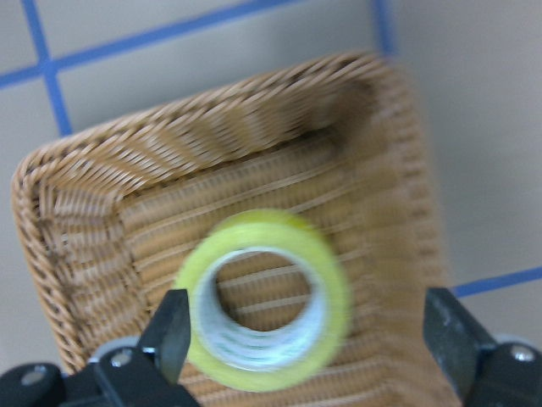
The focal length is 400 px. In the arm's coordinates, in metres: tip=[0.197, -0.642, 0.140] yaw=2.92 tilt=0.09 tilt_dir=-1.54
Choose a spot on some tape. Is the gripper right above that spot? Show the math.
Tape: pixel (246, 359)
Spot straight below the gripper: (303, 250)
Offset right in the image ≈ -0.038 m
Offset up in the image ≈ -0.076 m
Image right, in the arm's axes = (cos(yaw), sin(yaw)) = (cos(2.92), sin(2.92)) = (-0.976, 0.220)
Image up, in the arm's axes = (-sin(yaw), cos(yaw)) = (-0.220, -0.976)
Move = offset right × image right + offset up × image up = -0.038 × (-0.976, 0.220) + (-0.076) × (-0.220, -0.976) = (0.054, 0.066) m
New position = tip + move = (0.197, -0.642) + (0.054, 0.066) = (0.251, -0.576) m
Distance to move = √(0.054² + 0.066²) = 0.085 m
Lined up (within 0.02 m)? 0.085 ≥ 0.02, so no
